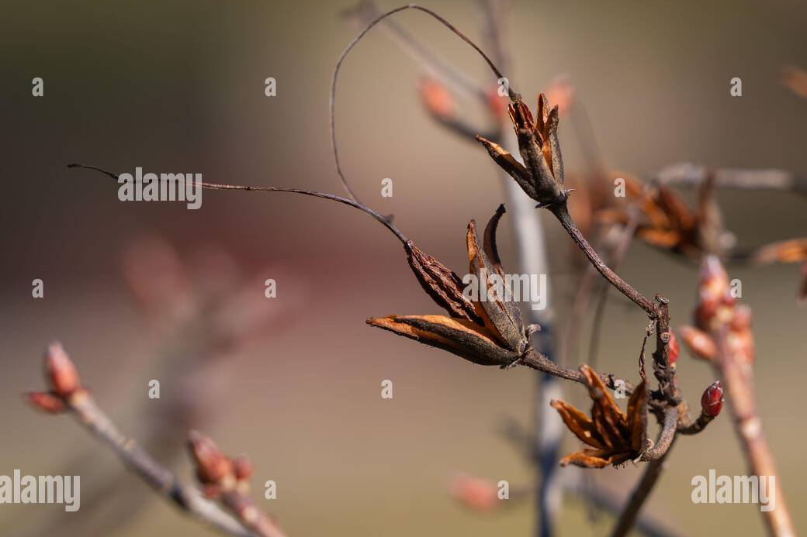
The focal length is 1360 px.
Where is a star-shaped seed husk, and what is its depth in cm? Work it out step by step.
Position in the image: (465, 314)
Edge pixels: (410, 242), (501, 364)
Apparent size = √((501 - 410)² + (364 - 242)²) = 152 px
True size ≈ 1.9 cm
Distance = focal length × true size / apparent size = 1360 × 1.9 / 152 = 17.0 cm
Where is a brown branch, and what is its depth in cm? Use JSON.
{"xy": [185, 492], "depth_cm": 20.1}
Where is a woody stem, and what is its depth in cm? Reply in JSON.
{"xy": [767, 468], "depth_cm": 20.5}
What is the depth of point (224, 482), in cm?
20.2
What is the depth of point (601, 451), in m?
0.171
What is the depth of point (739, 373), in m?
0.212
